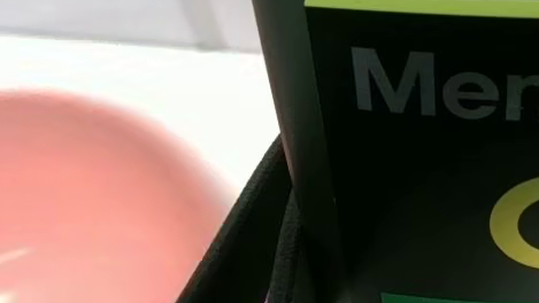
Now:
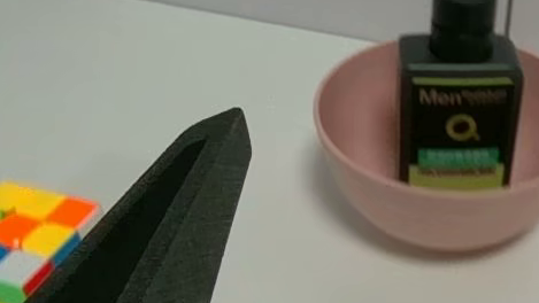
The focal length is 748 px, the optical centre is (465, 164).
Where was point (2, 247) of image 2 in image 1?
out of view
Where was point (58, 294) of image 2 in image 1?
on the gripper
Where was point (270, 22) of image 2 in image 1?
out of view
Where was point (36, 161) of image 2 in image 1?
out of view
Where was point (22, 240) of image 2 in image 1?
out of view
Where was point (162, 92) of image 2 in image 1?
out of view
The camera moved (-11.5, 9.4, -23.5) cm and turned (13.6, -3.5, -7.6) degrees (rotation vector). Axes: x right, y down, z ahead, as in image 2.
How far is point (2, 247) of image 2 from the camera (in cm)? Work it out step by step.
Same point in image 1: out of view, so can't triangulate
Depth ~ 33.5 cm
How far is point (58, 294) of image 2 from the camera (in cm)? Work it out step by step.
Same point in image 1: it moves with the camera, so can't triangulate
Depth ~ 8.1 cm
